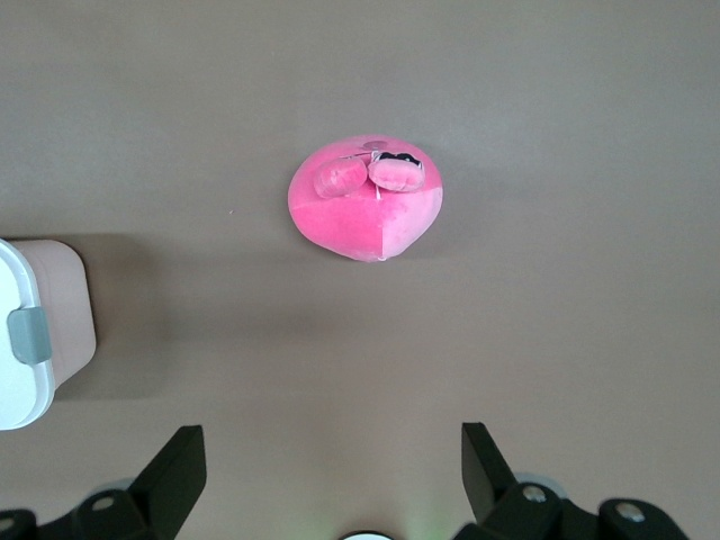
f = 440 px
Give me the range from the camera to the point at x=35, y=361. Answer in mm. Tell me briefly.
About 494mm from the camera.

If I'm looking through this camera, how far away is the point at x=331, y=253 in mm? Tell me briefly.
620mm, roughly.

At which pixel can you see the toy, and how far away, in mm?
x=366, y=207, 459mm

